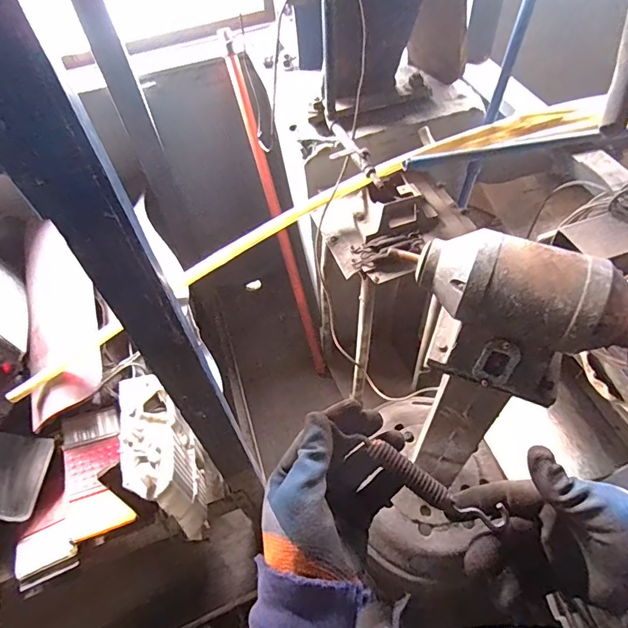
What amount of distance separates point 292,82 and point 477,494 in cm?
124.7

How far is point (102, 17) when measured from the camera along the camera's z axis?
1.082 m

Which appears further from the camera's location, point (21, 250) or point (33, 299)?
point (21, 250)

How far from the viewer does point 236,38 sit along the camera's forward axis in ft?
4.220

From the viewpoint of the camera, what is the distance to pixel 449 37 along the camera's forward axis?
3.600ft

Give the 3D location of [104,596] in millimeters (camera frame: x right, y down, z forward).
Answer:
(-574, 775, 1229)

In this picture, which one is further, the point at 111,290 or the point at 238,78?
the point at 238,78

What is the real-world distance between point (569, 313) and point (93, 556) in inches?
49.38

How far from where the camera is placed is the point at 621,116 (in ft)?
2.147

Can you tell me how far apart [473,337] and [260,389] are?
118.1cm

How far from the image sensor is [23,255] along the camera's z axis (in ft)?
4.616

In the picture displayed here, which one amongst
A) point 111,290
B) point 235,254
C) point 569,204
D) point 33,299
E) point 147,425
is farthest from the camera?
point 569,204

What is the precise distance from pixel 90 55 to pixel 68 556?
1.233m

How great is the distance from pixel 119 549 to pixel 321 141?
118.8cm

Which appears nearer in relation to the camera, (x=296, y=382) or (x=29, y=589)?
(x=29, y=589)

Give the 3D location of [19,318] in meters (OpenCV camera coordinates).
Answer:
(-0.792, 0.012, 1.208)

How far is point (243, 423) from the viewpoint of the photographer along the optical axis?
4.940ft

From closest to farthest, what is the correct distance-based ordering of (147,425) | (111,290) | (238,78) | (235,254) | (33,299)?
(111,290)
(147,425)
(235,254)
(33,299)
(238,78)

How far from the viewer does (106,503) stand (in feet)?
3.583

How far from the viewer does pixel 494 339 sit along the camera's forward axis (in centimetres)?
60.6

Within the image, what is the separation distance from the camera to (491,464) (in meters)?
1.216

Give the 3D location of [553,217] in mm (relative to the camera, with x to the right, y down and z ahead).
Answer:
(917, -370, 1714)

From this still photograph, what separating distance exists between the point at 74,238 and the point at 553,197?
1699mm
